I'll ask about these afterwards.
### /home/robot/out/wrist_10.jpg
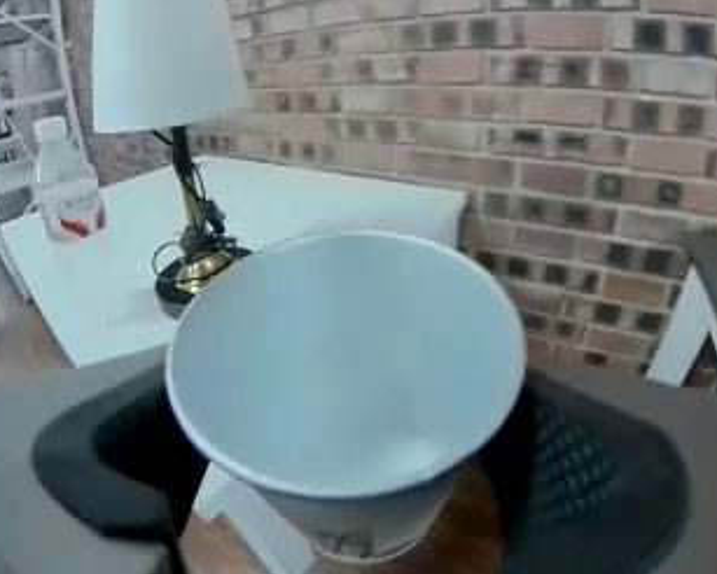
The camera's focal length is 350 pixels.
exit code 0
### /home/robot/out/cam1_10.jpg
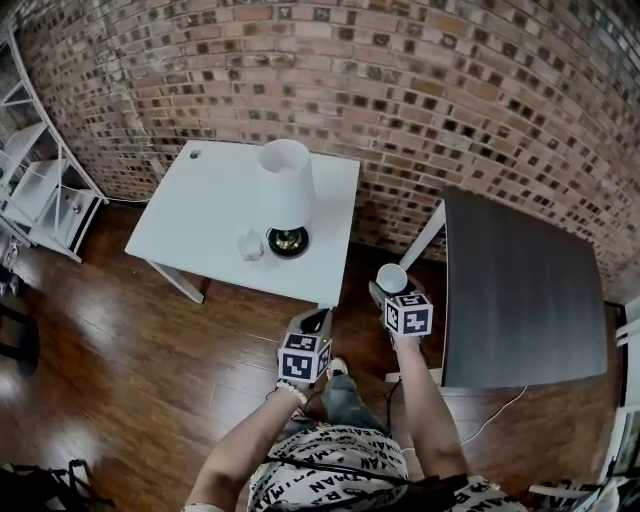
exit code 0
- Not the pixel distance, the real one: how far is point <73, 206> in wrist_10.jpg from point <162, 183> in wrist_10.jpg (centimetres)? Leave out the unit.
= 55.6
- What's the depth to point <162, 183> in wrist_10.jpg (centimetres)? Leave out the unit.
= 76.4
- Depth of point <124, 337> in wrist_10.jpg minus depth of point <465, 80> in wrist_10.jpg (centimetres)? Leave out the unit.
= -15.7
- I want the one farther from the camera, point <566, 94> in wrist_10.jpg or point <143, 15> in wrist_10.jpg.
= point <566, 94> in wrist_10.jpg
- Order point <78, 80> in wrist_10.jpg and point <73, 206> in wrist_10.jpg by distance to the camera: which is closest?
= point <73, 206> in wrist_10.jpg
